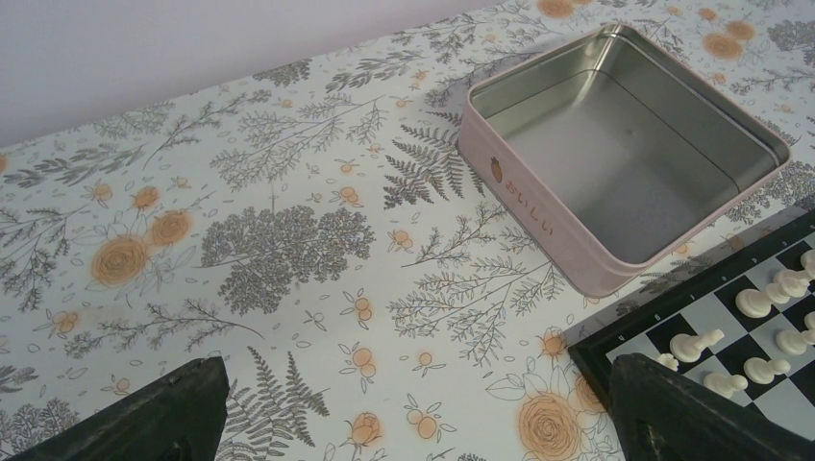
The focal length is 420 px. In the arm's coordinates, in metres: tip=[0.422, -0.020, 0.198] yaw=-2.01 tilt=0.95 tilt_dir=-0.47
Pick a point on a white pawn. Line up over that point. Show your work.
White pawn: pixel (762, 370)
Spot straight below the gripper: (407, 434)
Offset right in the picture ≈ 0.226 m
Offset up in the picture ≈ 0.034 m
Picture right, in the arm's axes = (cos(yaw), sin(yaw)) = (cos(-2.01), sin(-2.01)) = (-0.425, -0.905)
Picture up, in the arm's axes = (-sin(yaw), cos(yaw)) = (0.905, -0.425)
Move = offset right × picture right + offset up × picture up = 0.226 × (-0.425, -0.905) + 0.034 × (0.905, -0.425) = (-0.065, -0.219) m
Target = tip + move = (0.422, -0.020) + (-0.065, -0.219) = (0.357, -0.239) m
Distance to move = √((-0.065)² + (-0.219)²) = 0.228 m
Lined up already (within 0.02 m)? 0.228 ≥ 0.02, so no
